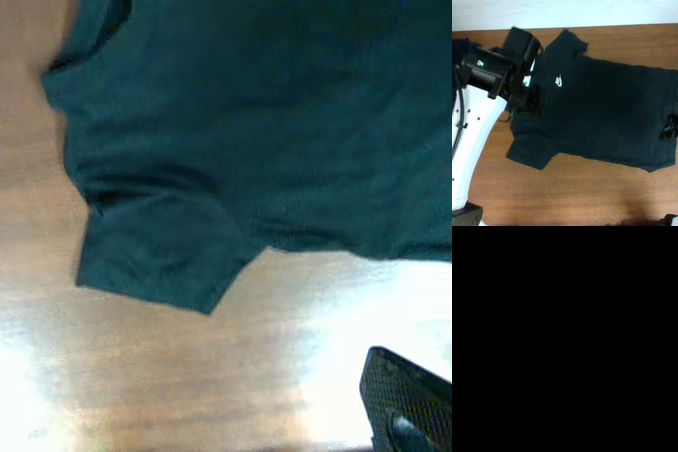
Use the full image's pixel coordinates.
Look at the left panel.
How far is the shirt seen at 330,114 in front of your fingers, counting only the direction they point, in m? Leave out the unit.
0.263

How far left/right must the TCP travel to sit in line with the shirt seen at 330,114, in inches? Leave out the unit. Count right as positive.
5.2

